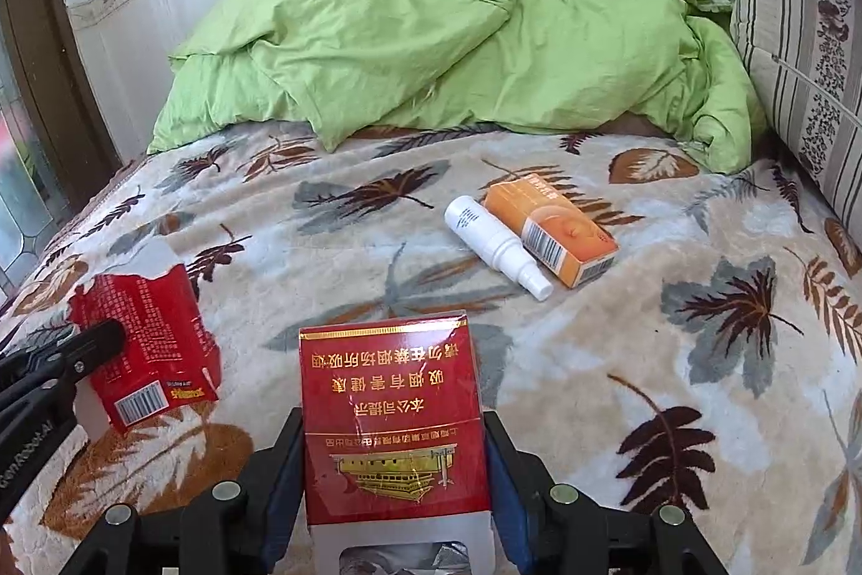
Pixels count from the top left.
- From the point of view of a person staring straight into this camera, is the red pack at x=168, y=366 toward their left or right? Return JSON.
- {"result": "right"}
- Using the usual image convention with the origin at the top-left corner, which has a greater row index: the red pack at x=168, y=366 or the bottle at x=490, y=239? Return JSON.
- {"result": "the red pack"}
